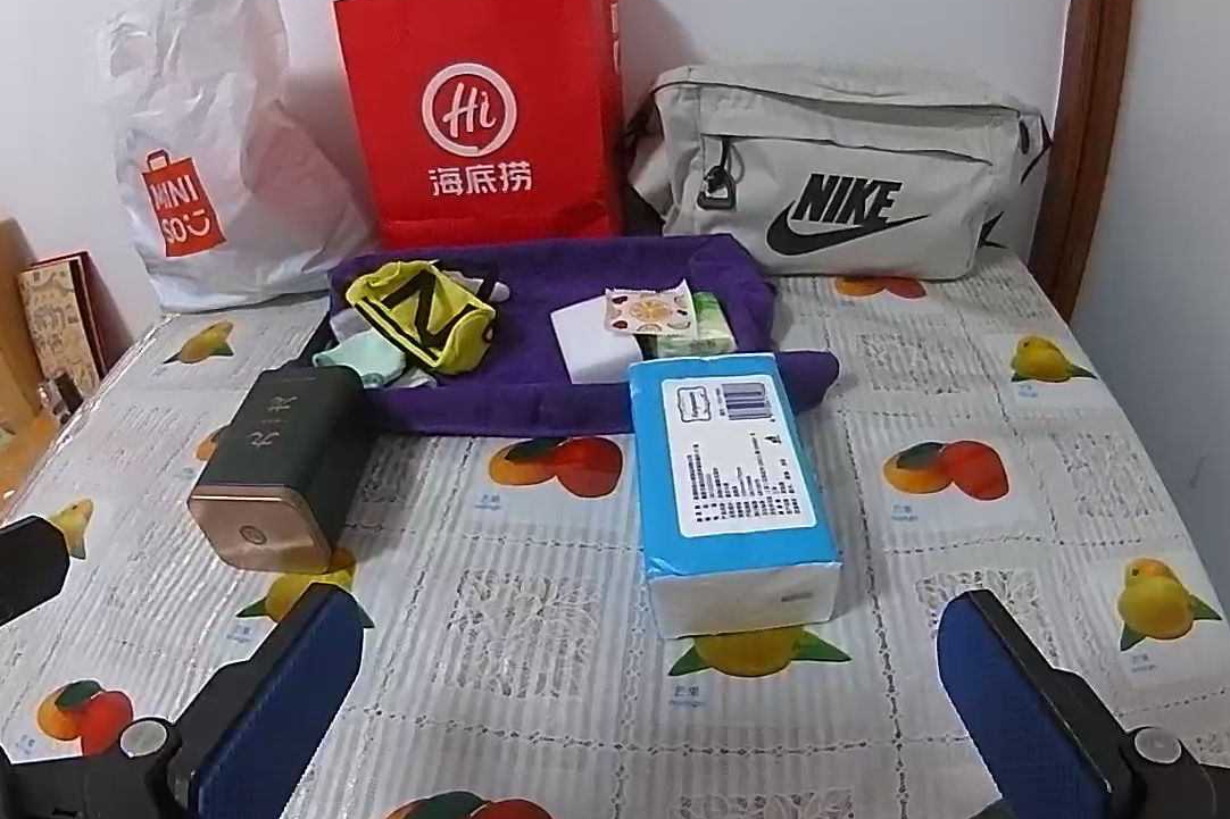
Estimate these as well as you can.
Input: Towing the white foam block at [595, 356] and the blue tissue pack away from the lens together, is the blue tissue pack the trailing one?
Output: Yes
Input: Suppose the photo is turned upside down. Does the blue tissue pack end up nearer the top than the white foam block at [595, 356]?
Output: Yes
